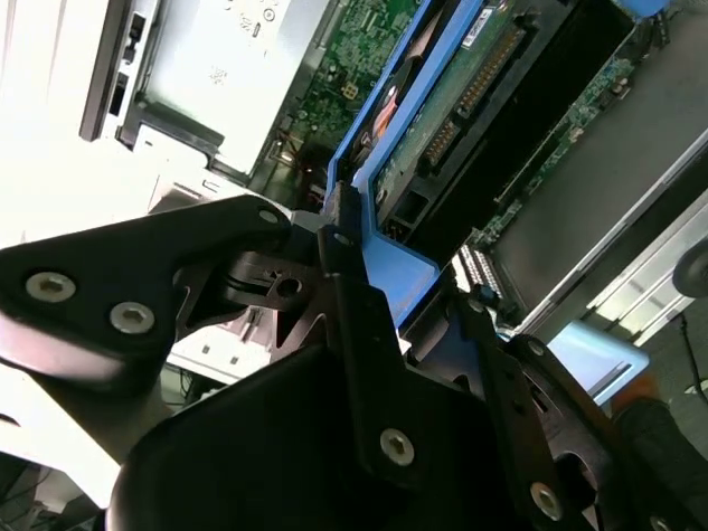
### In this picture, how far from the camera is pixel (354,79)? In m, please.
0.39

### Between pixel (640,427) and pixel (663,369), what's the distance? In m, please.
0.89

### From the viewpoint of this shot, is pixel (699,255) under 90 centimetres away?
yes

